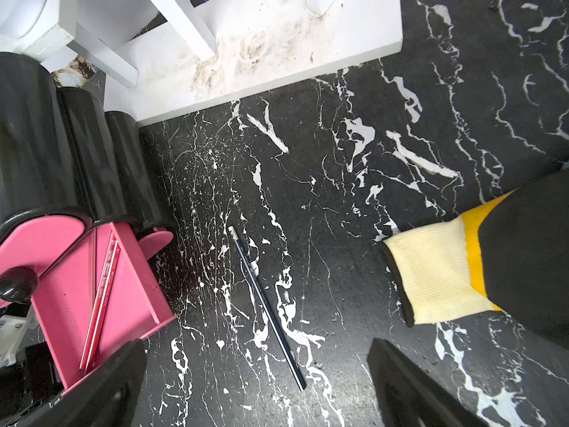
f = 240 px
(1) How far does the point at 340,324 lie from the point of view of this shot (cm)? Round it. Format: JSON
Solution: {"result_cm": 26}
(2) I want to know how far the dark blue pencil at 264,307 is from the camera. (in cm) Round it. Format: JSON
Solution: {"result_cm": 28}
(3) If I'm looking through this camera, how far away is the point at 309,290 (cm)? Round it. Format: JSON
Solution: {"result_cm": 27}
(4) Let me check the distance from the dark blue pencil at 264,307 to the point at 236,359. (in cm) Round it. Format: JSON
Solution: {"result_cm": 7}
